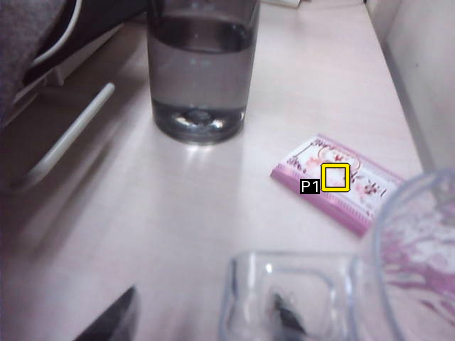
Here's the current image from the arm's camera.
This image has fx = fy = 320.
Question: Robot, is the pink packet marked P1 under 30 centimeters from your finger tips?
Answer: Yes

